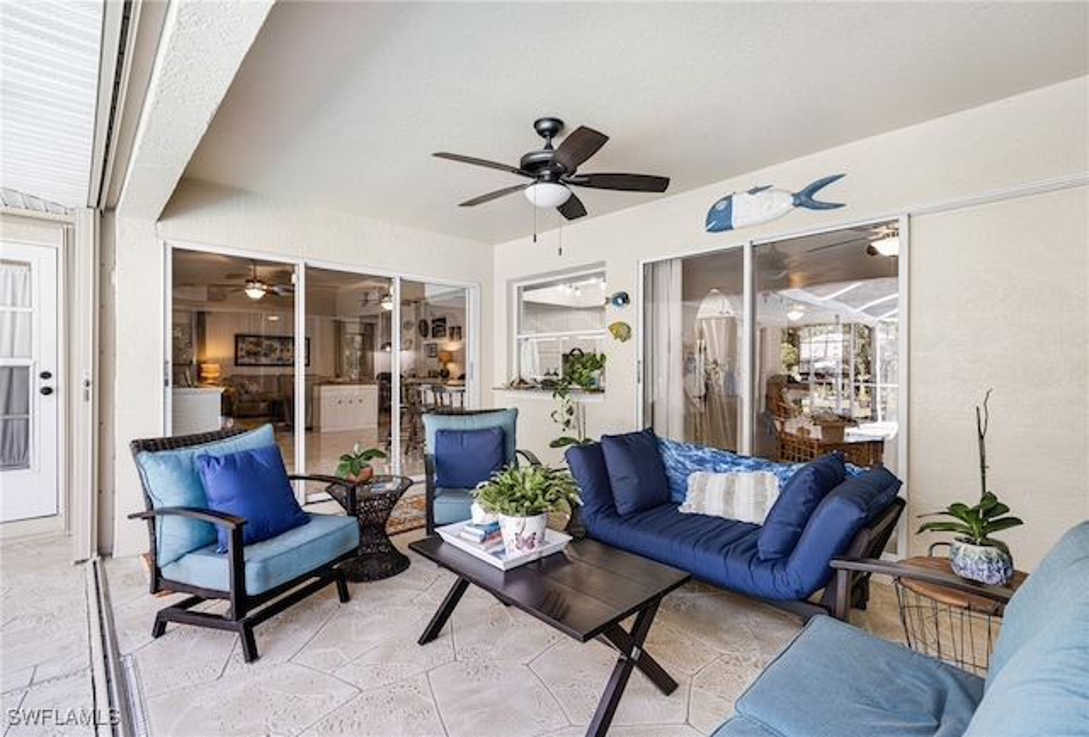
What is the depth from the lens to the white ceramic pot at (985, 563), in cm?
176.8
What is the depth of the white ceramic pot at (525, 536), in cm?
214.1
